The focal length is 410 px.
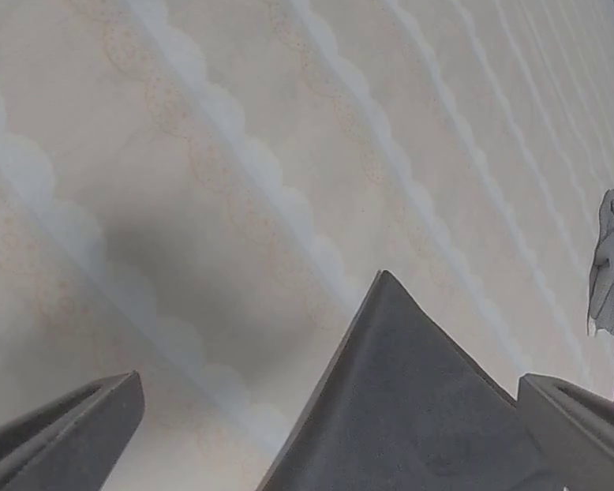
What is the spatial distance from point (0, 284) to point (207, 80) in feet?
0.37

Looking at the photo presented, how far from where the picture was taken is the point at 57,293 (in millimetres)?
131

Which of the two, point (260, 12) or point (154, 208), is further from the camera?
point (260, 12)

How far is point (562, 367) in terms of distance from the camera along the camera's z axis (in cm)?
38.0

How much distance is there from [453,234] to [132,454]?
21.9 centimetres

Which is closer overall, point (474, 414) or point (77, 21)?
point (77, 21)

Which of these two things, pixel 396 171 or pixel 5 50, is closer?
pixel 5 50

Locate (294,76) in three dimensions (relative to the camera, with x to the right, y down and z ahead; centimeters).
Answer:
(-0.7, -8.2, 18.9)

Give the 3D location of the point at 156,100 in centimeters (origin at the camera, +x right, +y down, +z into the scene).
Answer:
(-6.0, -5.6, 15.1)

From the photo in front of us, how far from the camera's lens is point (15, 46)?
11.8 cm

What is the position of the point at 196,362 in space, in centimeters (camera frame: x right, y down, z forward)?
(-4.4, 4.7, 16.1)

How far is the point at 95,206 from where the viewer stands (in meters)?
0.14

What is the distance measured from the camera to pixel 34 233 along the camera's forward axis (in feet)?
0.41

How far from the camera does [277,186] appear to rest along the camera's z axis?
184 millimetres

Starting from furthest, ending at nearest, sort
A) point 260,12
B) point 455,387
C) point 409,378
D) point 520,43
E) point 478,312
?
1. point 520,43
2. point 478,312
3. point 455,387
4. point 409,378
5. point 260,12

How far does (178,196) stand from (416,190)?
143 mm

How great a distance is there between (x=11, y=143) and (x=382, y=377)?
0.630 ft

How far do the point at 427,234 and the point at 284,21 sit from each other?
149 millimetres

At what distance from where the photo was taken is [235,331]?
17.2 cm

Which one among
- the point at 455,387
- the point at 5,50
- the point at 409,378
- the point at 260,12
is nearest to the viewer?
the point at 5,50

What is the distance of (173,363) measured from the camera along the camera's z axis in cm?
15.6

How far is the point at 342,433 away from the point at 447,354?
8.8cm

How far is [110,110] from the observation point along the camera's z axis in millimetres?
141
